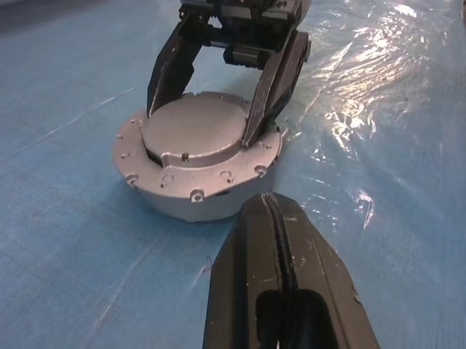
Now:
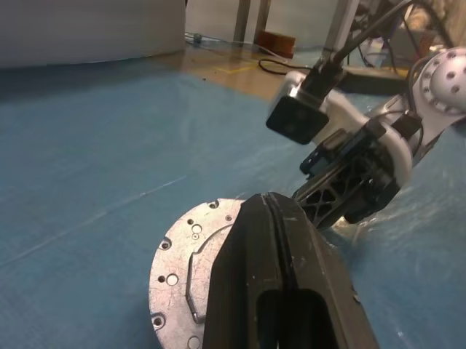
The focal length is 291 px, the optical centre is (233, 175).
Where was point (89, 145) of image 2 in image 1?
[61, 74]
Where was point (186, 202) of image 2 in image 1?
hidden
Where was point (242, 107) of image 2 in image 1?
hidden
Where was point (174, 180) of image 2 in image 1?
[143, 90]
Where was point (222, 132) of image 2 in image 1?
hidden
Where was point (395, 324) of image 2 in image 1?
[337, 169]
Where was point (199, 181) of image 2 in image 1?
hidden
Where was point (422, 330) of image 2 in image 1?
[360, 169]
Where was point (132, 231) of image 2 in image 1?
[107, 135]
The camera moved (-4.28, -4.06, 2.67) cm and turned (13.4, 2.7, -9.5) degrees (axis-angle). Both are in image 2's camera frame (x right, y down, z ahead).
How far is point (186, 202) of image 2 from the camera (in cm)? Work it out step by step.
In image 1: hidden, so can't triangulate
Depth by eye ≈ 27.3 cm
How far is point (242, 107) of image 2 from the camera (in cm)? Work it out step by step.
In image 1: hidden, so can't triangulate
Depth by eye ≈ 52.6 cm
